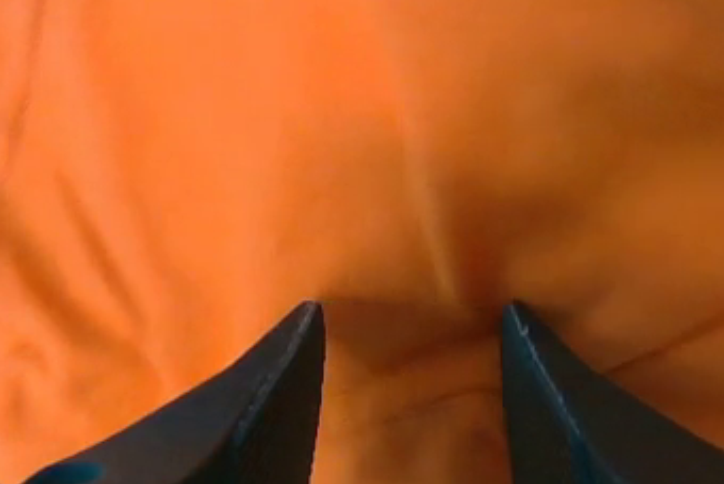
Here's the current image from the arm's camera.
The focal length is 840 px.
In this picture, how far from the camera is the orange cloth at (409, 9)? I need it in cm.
Looks like 14.2 centimetres.

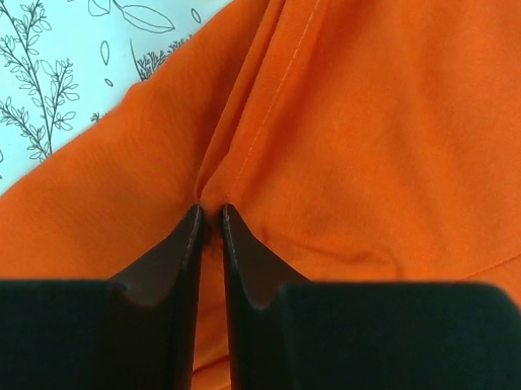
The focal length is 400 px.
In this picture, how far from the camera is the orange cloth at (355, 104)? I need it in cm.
Looks like 14.3 centimetres.

